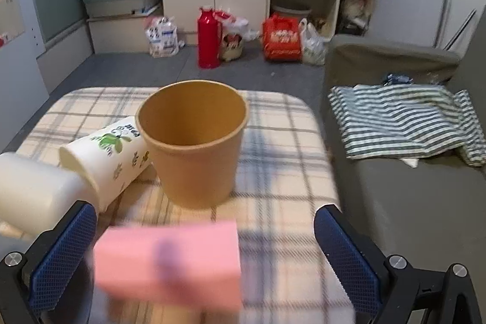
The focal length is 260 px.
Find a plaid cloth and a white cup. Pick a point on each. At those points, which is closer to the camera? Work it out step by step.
Plaid cloth: pixel (396, 120), depth ≈ 58.8 cm
White cup: pixel (110, 156), depth ≈ 21.0 cm
Depths: 21.0 < 58.8
Closer to the camera: white cup
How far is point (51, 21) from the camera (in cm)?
133.2
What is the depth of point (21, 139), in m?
1.080
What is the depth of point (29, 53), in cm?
114.7
